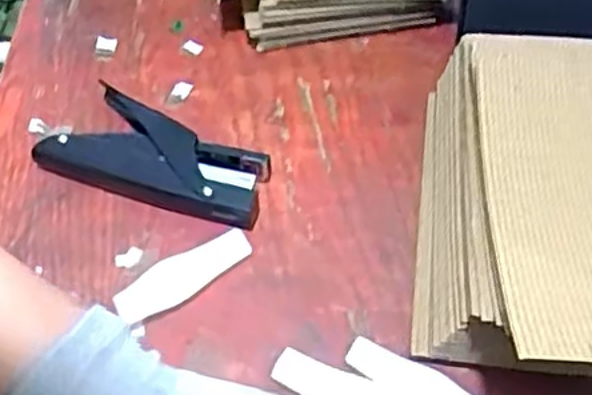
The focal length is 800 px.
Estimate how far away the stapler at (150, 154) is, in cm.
52.7
